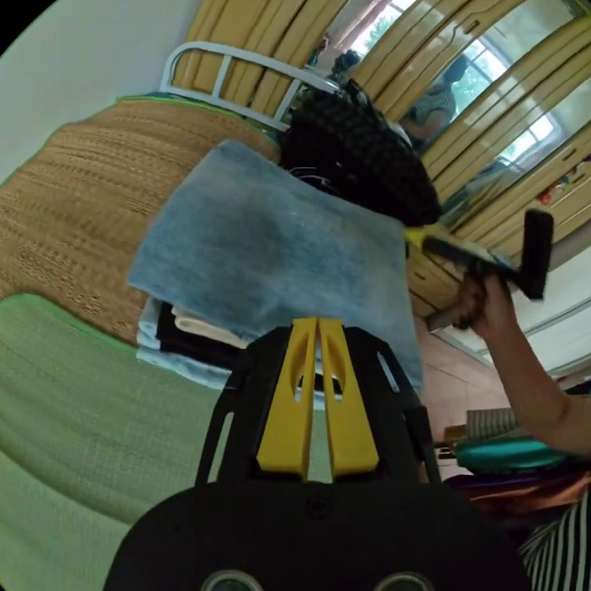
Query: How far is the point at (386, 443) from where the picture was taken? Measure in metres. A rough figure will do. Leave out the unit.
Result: 0.06
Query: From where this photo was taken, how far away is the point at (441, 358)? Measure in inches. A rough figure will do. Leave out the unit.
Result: 61
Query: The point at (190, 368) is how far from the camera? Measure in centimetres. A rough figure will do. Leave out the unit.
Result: 29
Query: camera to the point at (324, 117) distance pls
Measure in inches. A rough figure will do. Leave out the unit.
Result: 18
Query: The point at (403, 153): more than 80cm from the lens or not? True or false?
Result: False
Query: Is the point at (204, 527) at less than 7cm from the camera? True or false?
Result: True
